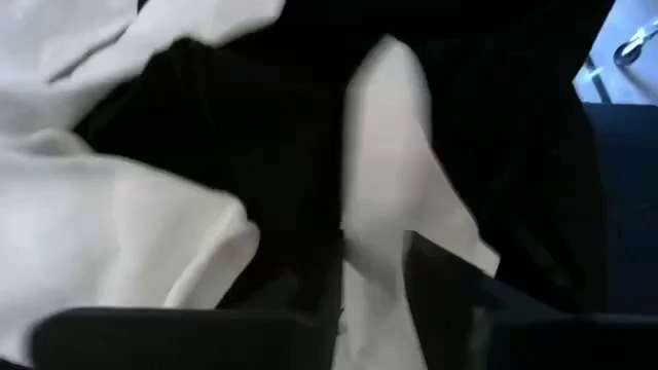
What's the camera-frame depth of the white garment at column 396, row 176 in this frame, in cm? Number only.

11.6

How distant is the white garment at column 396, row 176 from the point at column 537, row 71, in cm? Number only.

7.4

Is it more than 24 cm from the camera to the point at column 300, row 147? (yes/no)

no

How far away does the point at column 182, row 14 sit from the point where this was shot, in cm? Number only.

15.1

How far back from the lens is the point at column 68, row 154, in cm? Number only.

12.3

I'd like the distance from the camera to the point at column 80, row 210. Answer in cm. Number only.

11.8

